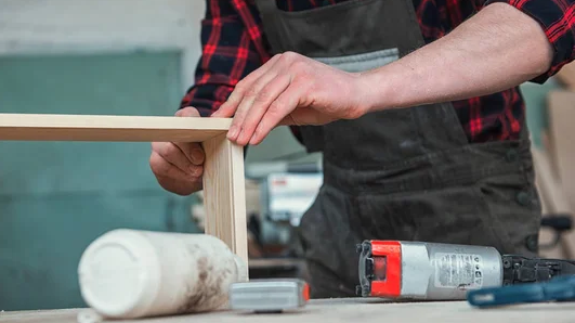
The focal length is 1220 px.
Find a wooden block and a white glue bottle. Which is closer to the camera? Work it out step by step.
Wooden block: pixel (225, 194), depth ≈ 154.5 cm
White glue bottle: pixel (158, 274), depth ≈ 114.5 cm
Depths: 114.5 < 154.5
Closer: white glue bottle
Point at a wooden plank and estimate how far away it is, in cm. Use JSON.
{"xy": [78, 127], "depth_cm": 141.8}
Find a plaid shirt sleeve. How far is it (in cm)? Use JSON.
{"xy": [222, 39], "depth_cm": 205.8}
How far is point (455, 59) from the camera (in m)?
1.477
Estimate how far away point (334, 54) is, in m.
1.939
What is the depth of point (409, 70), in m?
1.467
